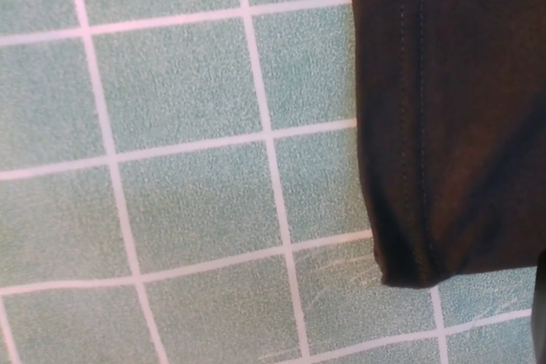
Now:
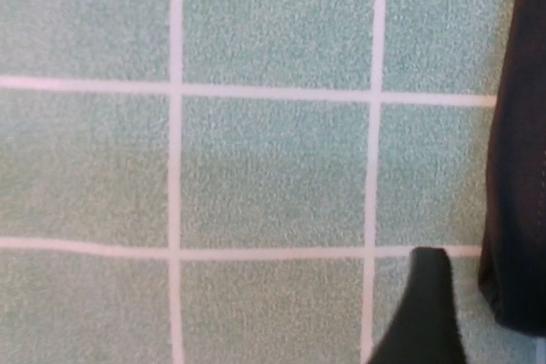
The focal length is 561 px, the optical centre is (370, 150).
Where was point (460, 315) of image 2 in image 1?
[366, 281]
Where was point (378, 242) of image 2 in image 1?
[293, 240]
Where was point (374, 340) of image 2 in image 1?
[304, 311]
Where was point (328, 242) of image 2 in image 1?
[254, 248]
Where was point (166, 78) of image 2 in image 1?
[103, 152]
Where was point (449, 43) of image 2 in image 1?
[315, 85]
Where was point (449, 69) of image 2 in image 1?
[319, 104]
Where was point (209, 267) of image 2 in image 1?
[168, 282]
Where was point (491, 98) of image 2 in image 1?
[355, 120]
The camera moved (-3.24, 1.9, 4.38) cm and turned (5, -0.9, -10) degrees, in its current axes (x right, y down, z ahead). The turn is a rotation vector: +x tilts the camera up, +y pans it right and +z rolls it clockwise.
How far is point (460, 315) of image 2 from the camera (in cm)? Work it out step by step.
In image 1: (366, 281)
Lens distortion: small
Without the rotation = (366, 281) rotated by (-5, 0.9, 10) degrees = (347, 332)
Shift in x = 347 - 460 = -113 px
Pixels from centre = 347 - 370 = -23 px
Depth = (focal length · move right - pixels from centre · move ahead) / shift = (561 · (-3.24) - (-23) · 4.38) / (-113) = (-1817.64 - (-100.74)) / (-113) = -1716.9 / (-113) = 15.2 cm
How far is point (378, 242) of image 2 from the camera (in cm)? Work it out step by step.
In image 1: (293, 240)
Lens distortion: small
Without the rotation = (293, 240) rotated by (-5, 0.9, 10) degrees = (282, 276)
Shift in x = 282 - 378 = -96 px
Pixels from centre = 282 - 370 = -88 px
Depth = (focal length · move right - pixels from centre · move ahead) / shift = (561 · (-3.24) - (-88) · 4.38) / (-96) = (-1817.64 - (-385.44)) / (-96) = -1432.2 / (-96) = 14.9 cm
